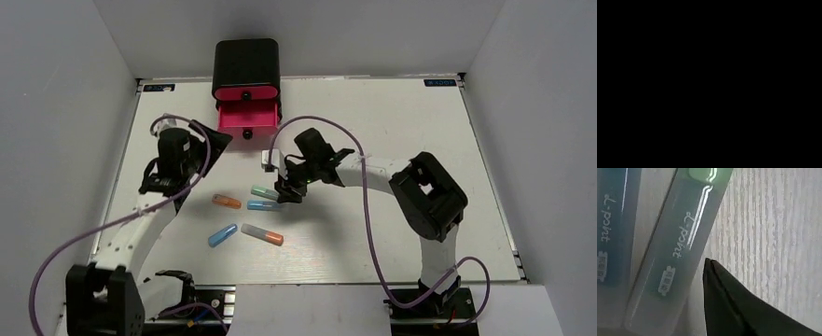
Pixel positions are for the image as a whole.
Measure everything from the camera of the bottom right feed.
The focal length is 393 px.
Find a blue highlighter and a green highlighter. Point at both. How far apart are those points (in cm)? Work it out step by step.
Blue highlighter: pixel (612, 175), depth ≈ 17.2 cm
Green highlighter: pixel (689, 215), depth ≈ 17.9 cm
Gap across the image ≈ 3.8 cm
Depth gap = 17.9 − 17.2 = 0.7 cm
Distance = √(gap across the image² + depth gap²) = √(3.8² + 0.7²) = 3.9 cm
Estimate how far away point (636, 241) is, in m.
0.186
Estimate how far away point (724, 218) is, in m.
0.187
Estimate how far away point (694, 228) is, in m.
0.181
